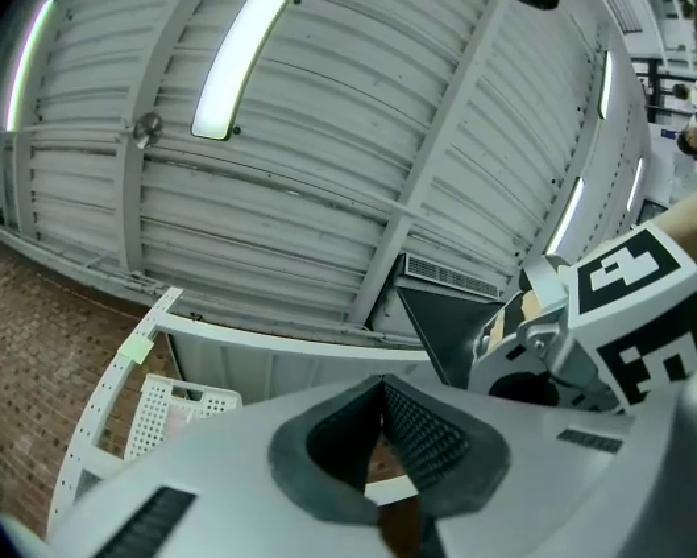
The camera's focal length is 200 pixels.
What is the depth value of the surface at <297, 329>, in meters? Answer in JSON.
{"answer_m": 1.54}
Depth estimate for the surface at <386, 128>, please. Answer in meters. Answer in JSON.
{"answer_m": 1.21}
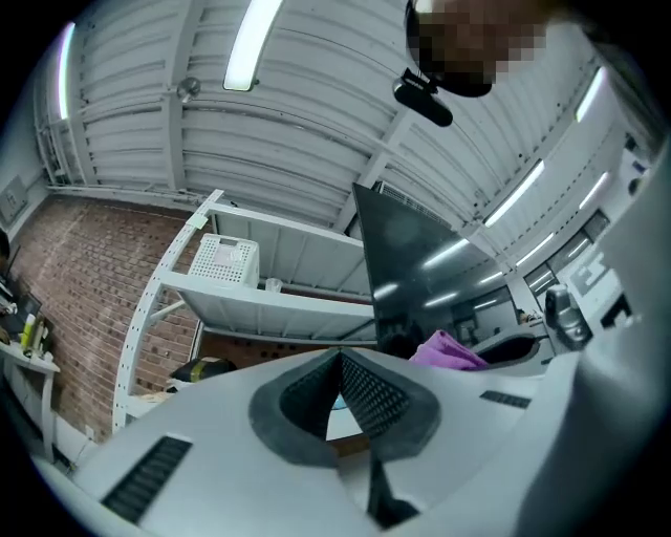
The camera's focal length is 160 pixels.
What is the depth value of the surface at <216, 290>, in meters? Answer in JSON.
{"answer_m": 0.45}
Depth estimate for the surface at <223, 259>, please. Answer in meters. Answer in JSON.
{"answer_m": 0.54}
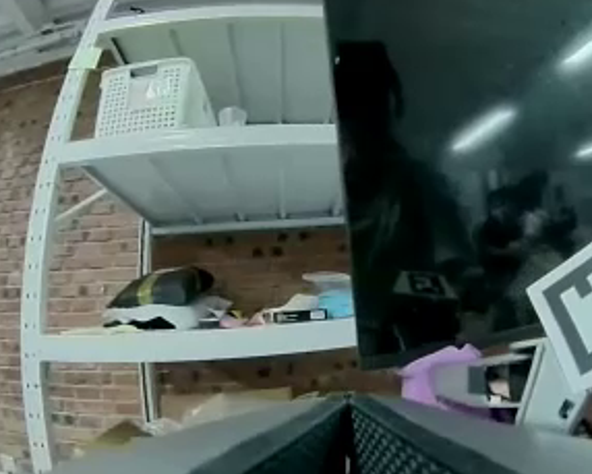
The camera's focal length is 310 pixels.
What is the depth value of the surface at <54, 185>, in meters? Answer in JSON.
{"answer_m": 0.62}
Depth estimate for the surface at <317, 61>, please. Answer in meters. Answer in JSON.
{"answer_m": 0.97}
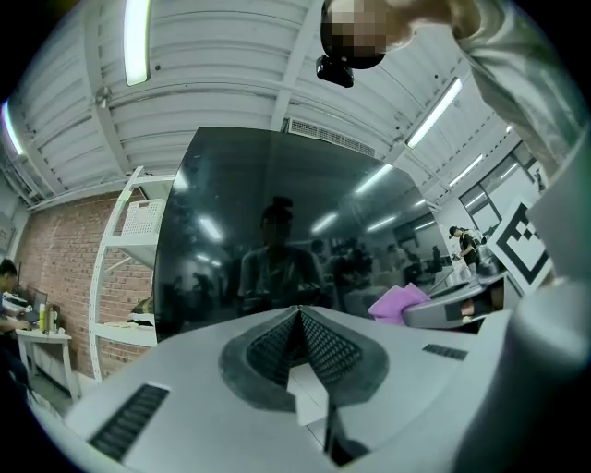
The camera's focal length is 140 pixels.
What is the depth value of the surface at <382, 130>, in meters? Answer in JSON.
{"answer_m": 1.53}
Depth estimate for the surface at <392, 127>, please. Answer in meters. Answer in JSON.
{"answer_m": 1.48}
